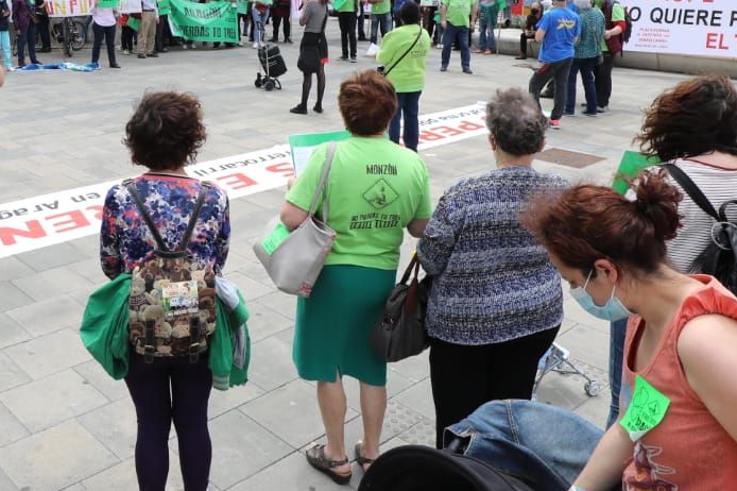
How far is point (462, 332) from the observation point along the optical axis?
322 cm

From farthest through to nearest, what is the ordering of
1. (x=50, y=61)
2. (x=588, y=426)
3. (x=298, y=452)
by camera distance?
1. (x=50, y=61)
2. (x=298, y=452)
3. (x=588, y=426)

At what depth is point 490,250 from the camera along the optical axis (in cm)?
313

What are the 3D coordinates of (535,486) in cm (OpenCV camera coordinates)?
(37, 55, 210)

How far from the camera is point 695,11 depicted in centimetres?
1443

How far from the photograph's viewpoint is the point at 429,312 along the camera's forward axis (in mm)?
3274

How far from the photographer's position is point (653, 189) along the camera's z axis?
192 cm

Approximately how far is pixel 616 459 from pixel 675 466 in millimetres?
216

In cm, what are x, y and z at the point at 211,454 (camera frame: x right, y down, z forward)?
(-69, 89, 356)

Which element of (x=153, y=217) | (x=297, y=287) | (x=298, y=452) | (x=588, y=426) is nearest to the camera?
(x=588, y=426)

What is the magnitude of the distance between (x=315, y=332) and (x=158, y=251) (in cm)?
94

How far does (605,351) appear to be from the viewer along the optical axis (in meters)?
5.39

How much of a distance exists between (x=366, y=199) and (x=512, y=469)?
1412mm

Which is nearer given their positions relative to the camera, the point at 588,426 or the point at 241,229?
the point at 588,426

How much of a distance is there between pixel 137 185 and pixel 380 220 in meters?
1.03

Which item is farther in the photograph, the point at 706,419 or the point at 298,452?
the point at 298,452

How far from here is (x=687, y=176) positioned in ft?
10.7

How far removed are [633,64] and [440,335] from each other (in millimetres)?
15115

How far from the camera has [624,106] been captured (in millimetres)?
13011

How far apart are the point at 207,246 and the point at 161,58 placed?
15.4m

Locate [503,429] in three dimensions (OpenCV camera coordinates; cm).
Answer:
(31, 43, 211)

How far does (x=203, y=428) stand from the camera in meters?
3.15

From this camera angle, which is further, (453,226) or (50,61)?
(50,61)
